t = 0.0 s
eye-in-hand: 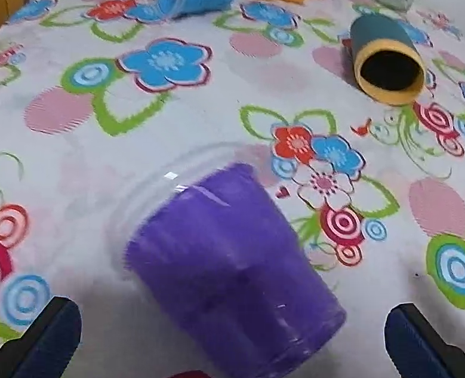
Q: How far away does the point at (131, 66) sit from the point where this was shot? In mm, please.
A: 300
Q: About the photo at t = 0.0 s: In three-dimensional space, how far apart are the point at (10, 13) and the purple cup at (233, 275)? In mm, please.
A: 802
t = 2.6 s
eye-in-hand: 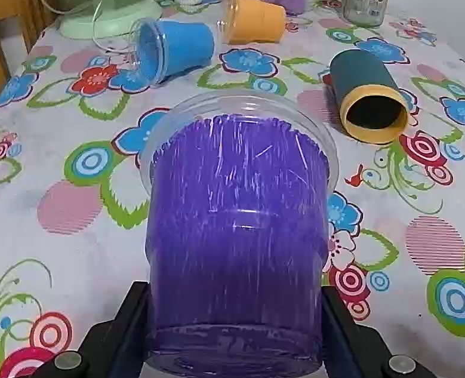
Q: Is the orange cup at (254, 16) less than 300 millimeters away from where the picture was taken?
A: no
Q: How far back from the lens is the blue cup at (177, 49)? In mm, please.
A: 369
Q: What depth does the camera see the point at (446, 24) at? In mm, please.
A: 708
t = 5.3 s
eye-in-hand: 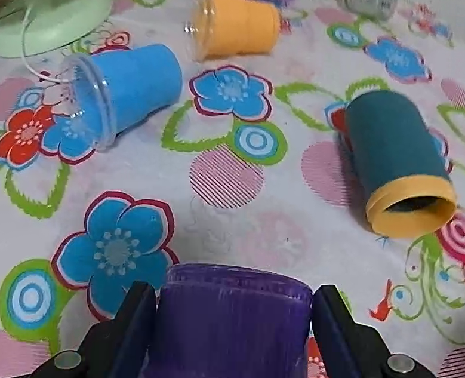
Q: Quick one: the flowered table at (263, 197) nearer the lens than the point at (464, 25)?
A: yes
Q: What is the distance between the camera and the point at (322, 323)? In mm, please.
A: 105
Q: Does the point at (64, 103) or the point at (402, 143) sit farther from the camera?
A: point at (64, 103)
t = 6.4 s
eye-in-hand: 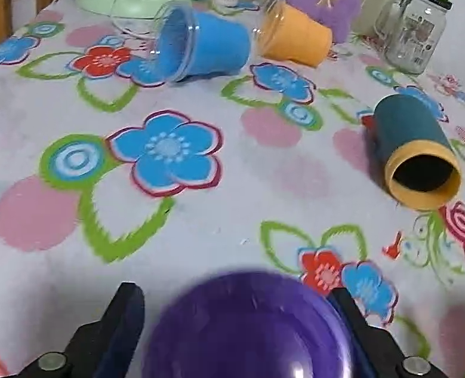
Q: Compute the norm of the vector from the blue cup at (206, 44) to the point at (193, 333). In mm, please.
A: 269
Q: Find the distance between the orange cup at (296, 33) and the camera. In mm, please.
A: 385
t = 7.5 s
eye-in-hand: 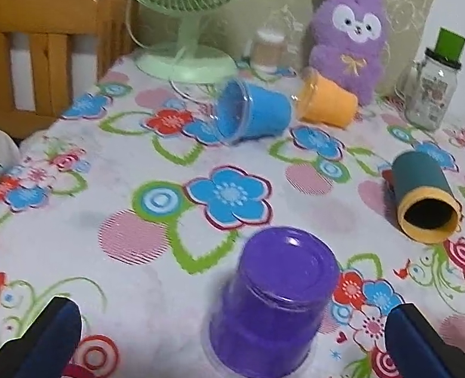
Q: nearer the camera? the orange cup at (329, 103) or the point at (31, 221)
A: point at (31, 221)
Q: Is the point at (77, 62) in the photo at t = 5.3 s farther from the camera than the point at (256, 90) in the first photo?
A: no
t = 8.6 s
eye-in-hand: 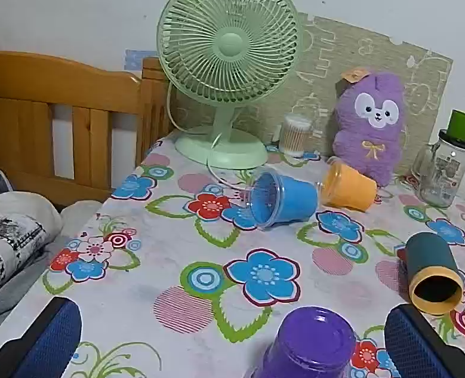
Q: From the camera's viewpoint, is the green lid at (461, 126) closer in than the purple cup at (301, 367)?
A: no
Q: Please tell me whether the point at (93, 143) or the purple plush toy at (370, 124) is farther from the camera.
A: point at (93, 143)
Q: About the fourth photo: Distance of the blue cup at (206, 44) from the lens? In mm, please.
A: 307
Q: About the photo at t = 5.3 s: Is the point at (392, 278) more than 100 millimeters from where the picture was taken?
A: yes
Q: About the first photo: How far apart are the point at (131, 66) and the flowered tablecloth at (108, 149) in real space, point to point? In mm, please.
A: 106
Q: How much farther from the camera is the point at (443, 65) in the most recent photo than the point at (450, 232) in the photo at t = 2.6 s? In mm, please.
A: 397
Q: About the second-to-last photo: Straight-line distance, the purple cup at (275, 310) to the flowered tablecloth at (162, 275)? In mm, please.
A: 117
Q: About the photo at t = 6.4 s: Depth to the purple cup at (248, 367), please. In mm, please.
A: 90
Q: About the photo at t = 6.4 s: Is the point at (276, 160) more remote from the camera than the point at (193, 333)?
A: yes
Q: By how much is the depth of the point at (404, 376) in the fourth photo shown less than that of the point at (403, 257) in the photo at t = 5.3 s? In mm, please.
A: 168
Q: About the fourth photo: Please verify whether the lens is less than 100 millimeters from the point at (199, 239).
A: no
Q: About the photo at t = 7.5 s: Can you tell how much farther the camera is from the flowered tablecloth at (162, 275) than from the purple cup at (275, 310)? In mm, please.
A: 91
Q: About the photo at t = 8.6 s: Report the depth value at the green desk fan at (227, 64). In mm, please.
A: 517
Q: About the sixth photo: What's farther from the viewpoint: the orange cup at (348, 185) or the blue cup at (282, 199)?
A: orange cup
